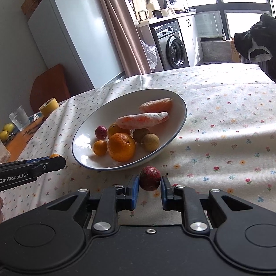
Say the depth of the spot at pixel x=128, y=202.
0.092 m

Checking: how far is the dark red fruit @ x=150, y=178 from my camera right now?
0.128 m

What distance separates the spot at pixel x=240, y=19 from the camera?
1.630 m

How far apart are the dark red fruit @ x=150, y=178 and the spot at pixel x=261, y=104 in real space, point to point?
0.258 m

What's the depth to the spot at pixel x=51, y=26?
0.824 m

